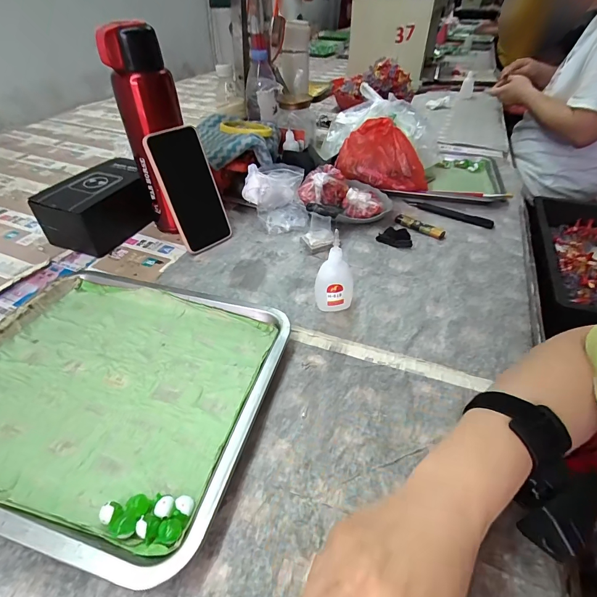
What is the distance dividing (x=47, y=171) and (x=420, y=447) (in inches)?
33.54

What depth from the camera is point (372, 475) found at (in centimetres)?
28.4

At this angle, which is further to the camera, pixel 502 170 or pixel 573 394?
pixel 502 170

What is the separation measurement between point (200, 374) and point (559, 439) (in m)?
0.306

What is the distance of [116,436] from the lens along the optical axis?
1.013 feet

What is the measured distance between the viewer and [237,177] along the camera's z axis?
59.9 cm

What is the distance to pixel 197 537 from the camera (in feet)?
0.778

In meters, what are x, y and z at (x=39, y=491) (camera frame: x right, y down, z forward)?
(-0.204, 0.152, 0.275)

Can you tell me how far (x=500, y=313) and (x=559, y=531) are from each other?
0.802 ft

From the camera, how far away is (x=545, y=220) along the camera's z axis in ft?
2.858

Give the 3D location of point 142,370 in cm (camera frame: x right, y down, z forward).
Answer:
(-16.2, 7.4, 36.1)

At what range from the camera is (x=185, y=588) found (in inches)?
9.17

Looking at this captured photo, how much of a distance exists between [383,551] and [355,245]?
40.1 cm

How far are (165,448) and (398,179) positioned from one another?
53.1cm

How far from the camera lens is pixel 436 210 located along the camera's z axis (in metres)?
0.593

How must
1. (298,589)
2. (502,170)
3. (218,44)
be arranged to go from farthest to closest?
(218,44), (502,170), (298,589)

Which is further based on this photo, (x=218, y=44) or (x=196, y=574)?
(x=218, y=44)

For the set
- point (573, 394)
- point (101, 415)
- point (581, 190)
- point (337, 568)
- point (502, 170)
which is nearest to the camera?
point (337, 568)

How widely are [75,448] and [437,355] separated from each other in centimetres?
35.4

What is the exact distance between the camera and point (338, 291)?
1.329ft

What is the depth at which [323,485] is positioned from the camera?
278mm

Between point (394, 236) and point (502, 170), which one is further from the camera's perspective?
point (502, 170)

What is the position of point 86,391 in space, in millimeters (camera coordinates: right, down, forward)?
(-208, 91, 343)
